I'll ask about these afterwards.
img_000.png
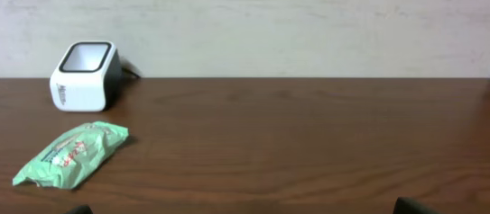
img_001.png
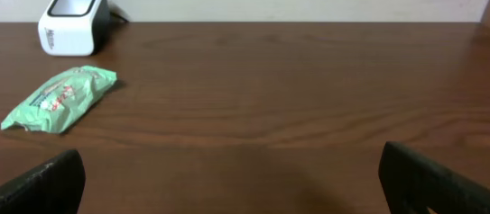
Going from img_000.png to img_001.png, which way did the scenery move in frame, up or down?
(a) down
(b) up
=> b
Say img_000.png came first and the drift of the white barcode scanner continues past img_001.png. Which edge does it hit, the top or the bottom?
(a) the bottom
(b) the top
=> b
